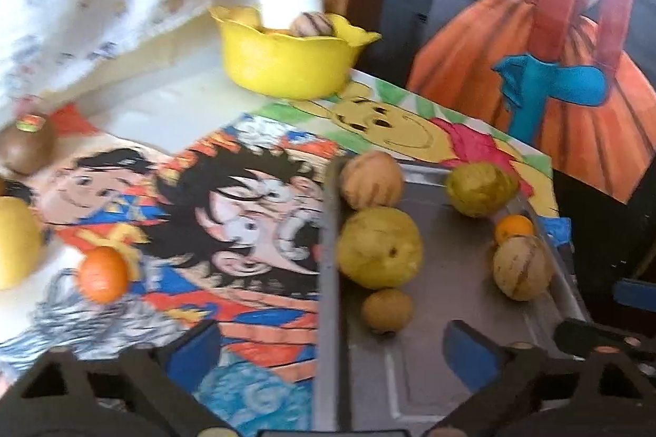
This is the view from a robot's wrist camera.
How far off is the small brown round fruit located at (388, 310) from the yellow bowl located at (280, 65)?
32.0 centimeters.
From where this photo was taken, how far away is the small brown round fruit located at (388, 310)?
22.3 centimeters.
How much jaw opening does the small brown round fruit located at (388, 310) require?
3.1 centimeters.
